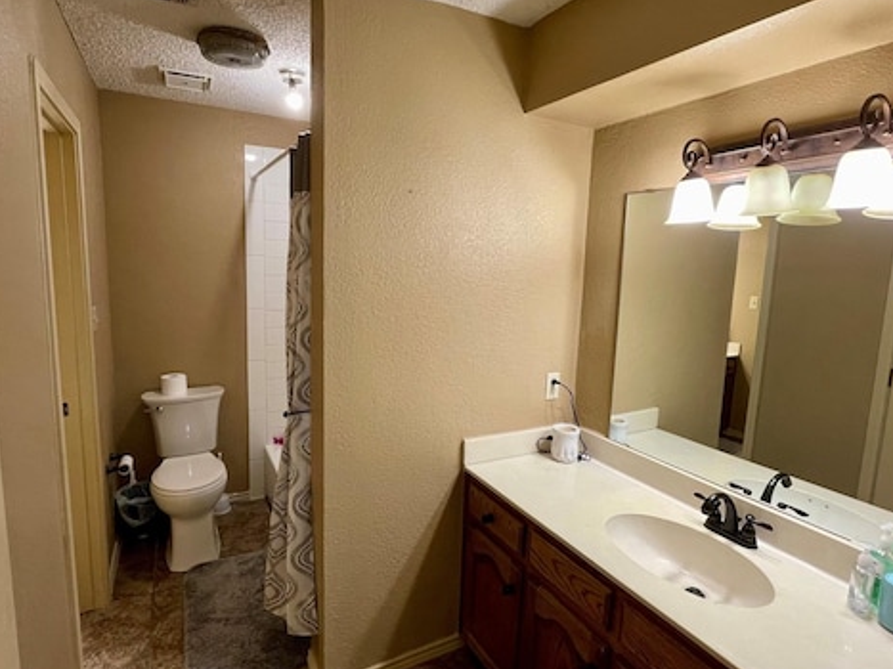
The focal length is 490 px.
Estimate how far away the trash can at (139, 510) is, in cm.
258.0
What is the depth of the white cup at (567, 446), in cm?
193.6
